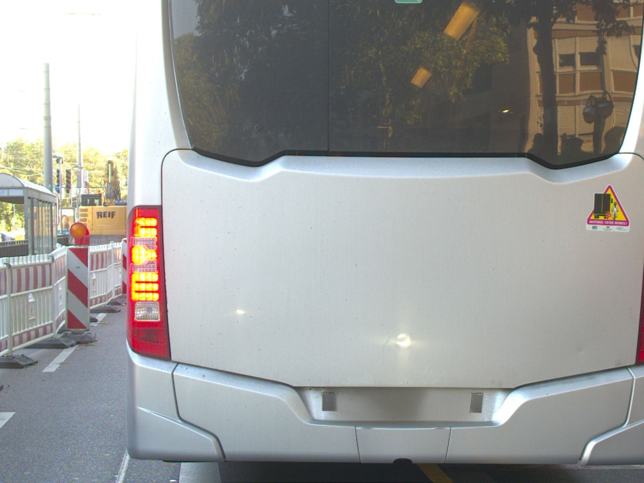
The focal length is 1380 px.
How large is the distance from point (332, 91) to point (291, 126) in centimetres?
24

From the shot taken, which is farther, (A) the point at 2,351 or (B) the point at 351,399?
(A) the point at 2,351

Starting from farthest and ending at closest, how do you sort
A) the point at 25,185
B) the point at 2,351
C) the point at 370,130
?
the point at 25,185, the point at 2,351, the point at 370,130

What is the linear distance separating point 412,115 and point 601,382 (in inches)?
56.5

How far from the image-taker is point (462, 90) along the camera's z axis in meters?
6.05

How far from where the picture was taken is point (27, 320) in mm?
14520

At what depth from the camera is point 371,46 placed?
6.03 meters

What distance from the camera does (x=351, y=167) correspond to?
20.0 ft

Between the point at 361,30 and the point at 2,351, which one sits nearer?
the point at 361,30

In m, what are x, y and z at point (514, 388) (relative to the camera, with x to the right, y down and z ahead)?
(0.85, 0.64, 6.07)

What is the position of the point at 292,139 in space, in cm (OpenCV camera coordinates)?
(-13, -44, 606)

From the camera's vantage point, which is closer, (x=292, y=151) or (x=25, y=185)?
(x=292, y=151)

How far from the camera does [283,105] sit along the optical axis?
606 centimetres

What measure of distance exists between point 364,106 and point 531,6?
0.85m

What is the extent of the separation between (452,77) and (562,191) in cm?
70

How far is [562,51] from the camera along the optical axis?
605cm

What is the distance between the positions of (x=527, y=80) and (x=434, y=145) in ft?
1.65

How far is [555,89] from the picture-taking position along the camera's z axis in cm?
607

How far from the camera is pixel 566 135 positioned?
6085 mm

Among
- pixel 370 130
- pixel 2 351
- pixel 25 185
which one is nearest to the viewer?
pixel 370 130

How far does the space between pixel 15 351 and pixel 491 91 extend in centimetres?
891

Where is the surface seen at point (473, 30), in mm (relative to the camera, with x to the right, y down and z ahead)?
(666, -924, 6067)

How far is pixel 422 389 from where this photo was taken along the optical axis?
20.1 ft
